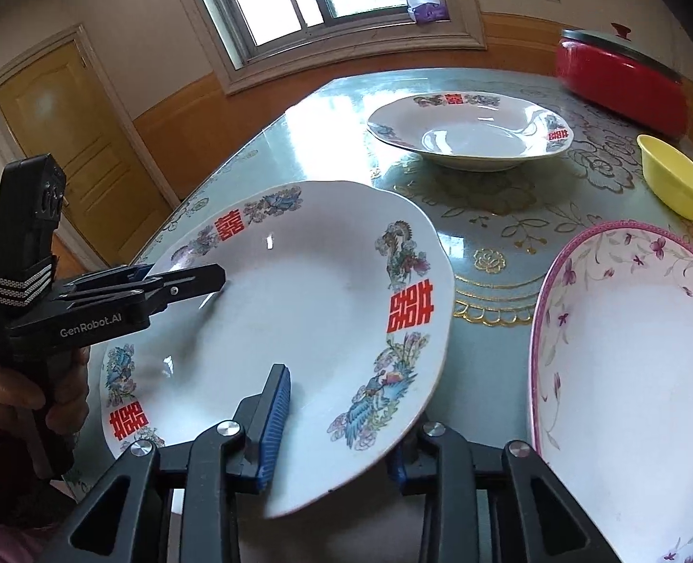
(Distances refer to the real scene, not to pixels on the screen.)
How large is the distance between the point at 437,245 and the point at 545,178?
0.18 metres

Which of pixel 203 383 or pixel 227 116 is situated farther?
pixel 227 116

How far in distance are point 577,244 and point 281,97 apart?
1645 millimetres

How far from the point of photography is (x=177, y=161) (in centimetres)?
189.7

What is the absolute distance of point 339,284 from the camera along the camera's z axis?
161 mm

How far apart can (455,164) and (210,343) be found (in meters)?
0.22

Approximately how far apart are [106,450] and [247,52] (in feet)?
6.28

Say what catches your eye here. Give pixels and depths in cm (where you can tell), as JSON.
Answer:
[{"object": "matching plate", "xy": [469, 128], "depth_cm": 27.6}, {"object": "pink-rimmed floral plate", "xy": [622, 367]}, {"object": "yellow bowl", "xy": [675, 181]}, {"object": "red lidded pot", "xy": [622, 85]}]

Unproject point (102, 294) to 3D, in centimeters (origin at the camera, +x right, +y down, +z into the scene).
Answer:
(-13.2, 0.5, 12.0)

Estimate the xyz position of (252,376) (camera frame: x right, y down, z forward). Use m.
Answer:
(-0.047, 0.047, 0.138)

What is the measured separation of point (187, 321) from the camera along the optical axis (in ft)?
0.57

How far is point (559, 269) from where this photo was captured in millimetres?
117

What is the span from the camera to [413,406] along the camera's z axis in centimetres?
8.0

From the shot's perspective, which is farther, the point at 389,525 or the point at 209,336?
the point at 209,336

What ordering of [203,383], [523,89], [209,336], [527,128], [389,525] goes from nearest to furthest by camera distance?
1. [389,525]
2. [203,383]
3. [209,336]
4. [527,128]
5. [523,89]

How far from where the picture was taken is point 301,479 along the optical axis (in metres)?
0.08

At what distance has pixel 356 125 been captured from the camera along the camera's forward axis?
374 millimetres

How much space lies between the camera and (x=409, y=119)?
28.7 cm
